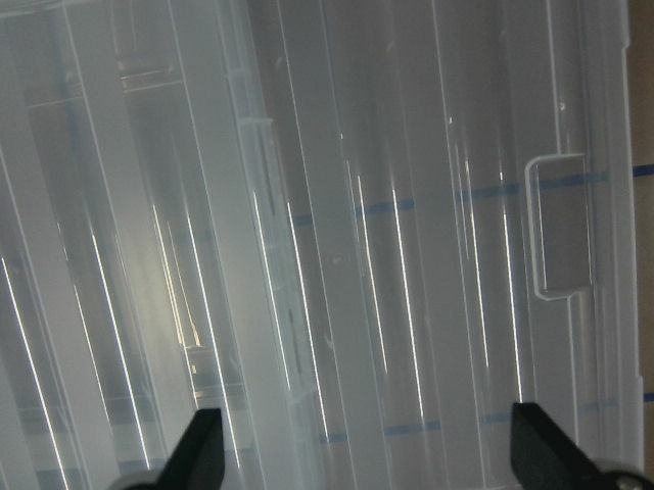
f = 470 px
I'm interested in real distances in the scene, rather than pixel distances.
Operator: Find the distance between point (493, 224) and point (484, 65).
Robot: 14.9 cm
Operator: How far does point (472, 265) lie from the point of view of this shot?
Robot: 47.1 cm
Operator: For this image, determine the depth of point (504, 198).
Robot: 45.7 cm
